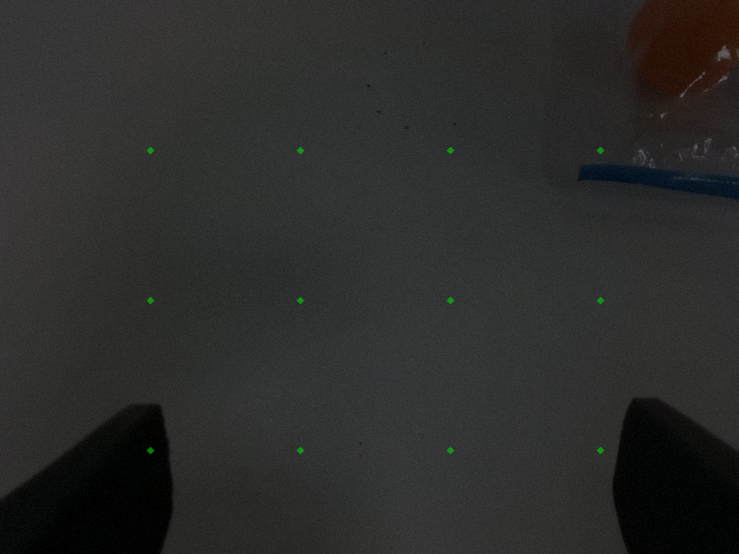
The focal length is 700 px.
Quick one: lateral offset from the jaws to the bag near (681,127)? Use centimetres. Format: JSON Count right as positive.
{"right_cm": 21.2}

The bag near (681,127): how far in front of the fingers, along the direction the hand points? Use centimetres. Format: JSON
{"estimate_cm": 39.3}

